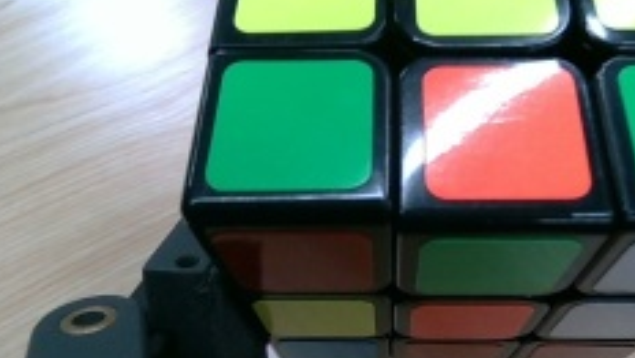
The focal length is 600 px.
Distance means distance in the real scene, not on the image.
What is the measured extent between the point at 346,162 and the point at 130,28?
20.7 cm

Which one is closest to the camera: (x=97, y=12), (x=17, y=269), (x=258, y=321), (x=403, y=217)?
(x=403, y=217)

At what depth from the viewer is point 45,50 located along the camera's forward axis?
0.234m

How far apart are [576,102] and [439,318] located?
3.3 cm

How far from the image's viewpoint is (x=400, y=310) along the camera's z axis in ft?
0.238

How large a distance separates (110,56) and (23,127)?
4.1 cm

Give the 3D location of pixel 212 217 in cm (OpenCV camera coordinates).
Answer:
(-0.9, 0.4, 5.5)

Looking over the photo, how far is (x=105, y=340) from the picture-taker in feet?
0.221

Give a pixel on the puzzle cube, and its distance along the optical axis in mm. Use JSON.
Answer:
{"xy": [502, 127], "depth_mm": 55}

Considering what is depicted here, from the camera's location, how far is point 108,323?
7.1 centimetres

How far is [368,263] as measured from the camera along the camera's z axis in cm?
6.1

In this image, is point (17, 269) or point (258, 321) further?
point (17, 269)

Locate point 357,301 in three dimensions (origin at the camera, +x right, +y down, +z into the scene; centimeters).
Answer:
(0.5, 1.5, 7.2)

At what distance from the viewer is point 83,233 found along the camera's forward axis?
18.2 cm

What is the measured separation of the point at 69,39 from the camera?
9.36 inches

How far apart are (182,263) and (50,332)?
0.016m

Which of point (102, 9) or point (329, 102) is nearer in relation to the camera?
point (329, 102)

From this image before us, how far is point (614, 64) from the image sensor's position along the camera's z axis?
0.187 ft
